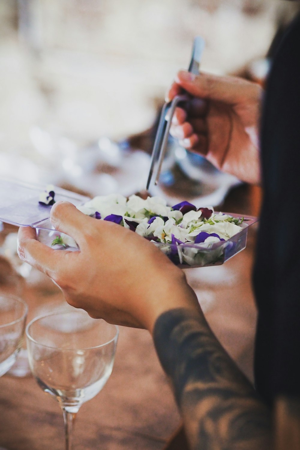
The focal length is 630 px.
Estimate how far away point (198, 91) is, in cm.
66.4
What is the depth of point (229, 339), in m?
0.681
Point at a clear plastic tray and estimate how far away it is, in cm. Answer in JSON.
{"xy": [172, 250], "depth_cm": 46.1}
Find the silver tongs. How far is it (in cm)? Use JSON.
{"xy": [169, 115], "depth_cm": 61.4}
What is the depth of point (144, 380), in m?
0.584
